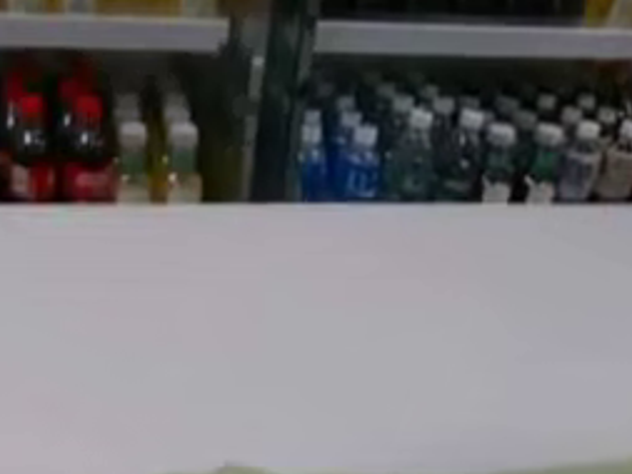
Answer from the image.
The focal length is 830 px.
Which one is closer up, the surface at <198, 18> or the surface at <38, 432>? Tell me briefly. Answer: Going with the surface at <38, 432>.
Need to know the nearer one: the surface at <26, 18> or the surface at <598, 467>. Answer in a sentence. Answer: It's the surface at <598, 467>.
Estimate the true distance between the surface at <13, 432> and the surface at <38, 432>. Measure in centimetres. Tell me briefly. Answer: About 0.8 cm apart.
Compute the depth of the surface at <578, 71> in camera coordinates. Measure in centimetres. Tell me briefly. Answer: Roughly 152.6 cm.
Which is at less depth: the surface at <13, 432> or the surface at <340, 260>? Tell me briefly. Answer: The surface at <13, 432>, I think.
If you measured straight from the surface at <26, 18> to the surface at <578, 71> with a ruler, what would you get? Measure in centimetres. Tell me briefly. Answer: Estimated: 96.1 cm.
